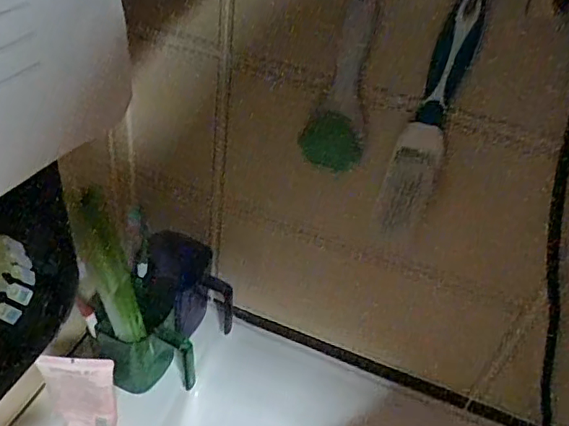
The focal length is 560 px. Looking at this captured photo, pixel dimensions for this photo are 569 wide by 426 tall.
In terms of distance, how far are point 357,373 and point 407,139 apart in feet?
1.017

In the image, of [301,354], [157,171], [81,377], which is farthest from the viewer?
[301,354]

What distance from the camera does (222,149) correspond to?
21.60 inches

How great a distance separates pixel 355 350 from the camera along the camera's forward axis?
607mm

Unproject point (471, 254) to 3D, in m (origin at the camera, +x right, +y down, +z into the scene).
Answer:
(0.156, 0.035, 0.485)

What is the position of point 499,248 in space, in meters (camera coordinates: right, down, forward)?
(0.174, 0.029, 0.470)

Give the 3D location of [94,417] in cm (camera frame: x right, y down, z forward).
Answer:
(-16.3, 17.5, 46.0)

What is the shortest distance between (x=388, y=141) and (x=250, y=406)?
1.070 feet

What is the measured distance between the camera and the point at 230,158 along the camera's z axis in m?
0.553

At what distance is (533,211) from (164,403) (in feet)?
1.290

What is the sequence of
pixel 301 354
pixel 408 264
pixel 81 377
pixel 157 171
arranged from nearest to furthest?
pixel 81 377 → pixel 408 264 → pixel 157 171 → pixel 301 354

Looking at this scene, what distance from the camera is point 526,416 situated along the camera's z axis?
0.563 m

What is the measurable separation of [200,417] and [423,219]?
0.320m

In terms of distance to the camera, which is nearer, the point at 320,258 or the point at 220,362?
the point at 320,258

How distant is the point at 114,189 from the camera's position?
541 mm

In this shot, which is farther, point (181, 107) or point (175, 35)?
point (181, 107)

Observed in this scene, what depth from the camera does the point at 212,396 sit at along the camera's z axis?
1.921 ft

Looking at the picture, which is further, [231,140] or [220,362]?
[220,362]

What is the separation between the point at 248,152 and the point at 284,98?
3.25 inches

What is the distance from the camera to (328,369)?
62.4cm

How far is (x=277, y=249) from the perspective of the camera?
21.82 inches

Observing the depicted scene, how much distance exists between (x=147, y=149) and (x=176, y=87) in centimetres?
7.9

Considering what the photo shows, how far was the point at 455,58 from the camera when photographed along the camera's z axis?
1.226 feet
